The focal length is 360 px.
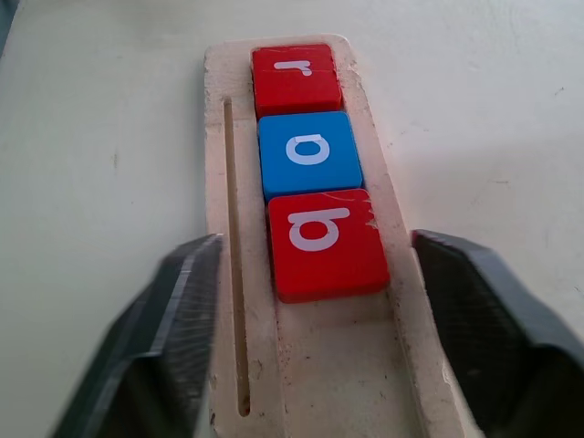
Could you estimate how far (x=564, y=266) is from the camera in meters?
0.11

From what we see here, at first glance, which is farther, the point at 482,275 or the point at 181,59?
the point at 181,59

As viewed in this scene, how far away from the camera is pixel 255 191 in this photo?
0.12 metres

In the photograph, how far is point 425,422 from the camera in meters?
0.09

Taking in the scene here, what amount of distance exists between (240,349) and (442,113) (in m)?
0.11

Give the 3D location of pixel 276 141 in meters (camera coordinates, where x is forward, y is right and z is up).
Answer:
(0.120, -0.004, 0.025)

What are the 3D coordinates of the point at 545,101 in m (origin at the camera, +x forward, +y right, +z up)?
(0.136, 0.098, 0.045)

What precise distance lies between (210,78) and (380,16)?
0.09 metres

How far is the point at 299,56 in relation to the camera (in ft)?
0.45

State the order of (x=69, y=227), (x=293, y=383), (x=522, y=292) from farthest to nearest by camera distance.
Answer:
(x=69, y=227) > (x=293, y=383) > (x=522, y=292)

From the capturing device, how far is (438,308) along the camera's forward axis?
0.09 m

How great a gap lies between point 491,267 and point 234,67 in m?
0.12

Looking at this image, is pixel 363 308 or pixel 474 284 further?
pixel 363 308

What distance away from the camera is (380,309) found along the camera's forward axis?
0.10 meters

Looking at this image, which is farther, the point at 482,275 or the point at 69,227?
the point at 69,227

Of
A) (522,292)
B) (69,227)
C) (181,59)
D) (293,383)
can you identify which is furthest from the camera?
(181,59)

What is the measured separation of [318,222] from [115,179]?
2.90 inches

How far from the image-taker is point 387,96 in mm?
141

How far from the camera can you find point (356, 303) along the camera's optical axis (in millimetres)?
101

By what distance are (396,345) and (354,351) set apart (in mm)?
11

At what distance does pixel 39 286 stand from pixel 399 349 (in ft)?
0.35

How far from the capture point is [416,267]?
0.10m

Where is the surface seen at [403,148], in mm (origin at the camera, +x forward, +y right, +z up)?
(129, 42, 25)
